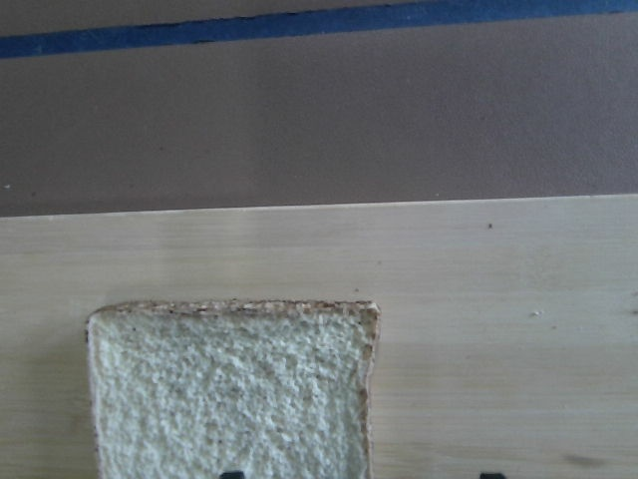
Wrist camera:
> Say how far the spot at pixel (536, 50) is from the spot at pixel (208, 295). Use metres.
Close to 0.167 m.
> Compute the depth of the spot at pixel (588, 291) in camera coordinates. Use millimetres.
The spot at pixel (588, 291) sits about 173 mm away.
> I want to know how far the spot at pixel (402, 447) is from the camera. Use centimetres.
I'd say 17.9 cm.
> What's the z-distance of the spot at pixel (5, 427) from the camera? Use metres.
About 0.193 m.
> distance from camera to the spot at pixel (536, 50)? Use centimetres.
Roughly 18.8 cm.
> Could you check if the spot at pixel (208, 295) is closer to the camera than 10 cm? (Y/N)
N
